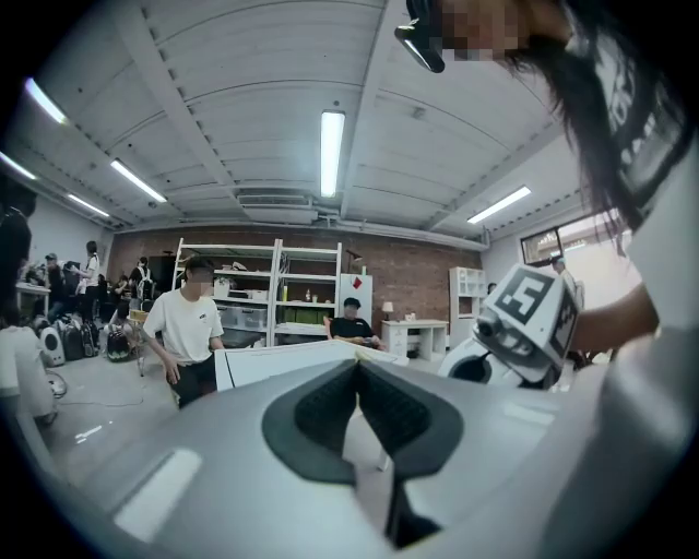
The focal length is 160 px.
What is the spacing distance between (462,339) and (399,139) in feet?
12.417

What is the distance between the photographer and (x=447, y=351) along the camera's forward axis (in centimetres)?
335.7

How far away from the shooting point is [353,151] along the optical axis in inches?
63.44

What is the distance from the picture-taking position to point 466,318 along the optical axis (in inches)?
136.55

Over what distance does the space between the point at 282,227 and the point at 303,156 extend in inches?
66.06

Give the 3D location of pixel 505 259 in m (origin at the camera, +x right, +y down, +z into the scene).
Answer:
(3.891, -0.498, 3.288)

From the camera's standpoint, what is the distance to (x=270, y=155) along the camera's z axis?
5.923 ft

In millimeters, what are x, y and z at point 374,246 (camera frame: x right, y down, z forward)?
(474, -708, 3503)

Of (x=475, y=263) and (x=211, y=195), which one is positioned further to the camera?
(x=475, y=263)

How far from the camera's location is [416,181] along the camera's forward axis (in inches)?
90.01

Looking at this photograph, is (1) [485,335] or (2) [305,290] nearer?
(1) [485,335]

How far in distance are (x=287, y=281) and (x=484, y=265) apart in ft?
16.475

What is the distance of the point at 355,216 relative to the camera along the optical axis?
136.90 inches

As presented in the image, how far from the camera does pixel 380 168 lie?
2.082 m

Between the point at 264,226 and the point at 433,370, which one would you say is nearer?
the point at 433,370

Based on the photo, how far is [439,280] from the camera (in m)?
3.638

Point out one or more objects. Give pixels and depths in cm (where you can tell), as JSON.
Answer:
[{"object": "standing person", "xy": [189, 329]}, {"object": "table", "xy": [273, 363], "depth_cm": 66.8}]

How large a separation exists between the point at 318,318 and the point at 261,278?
1.356m
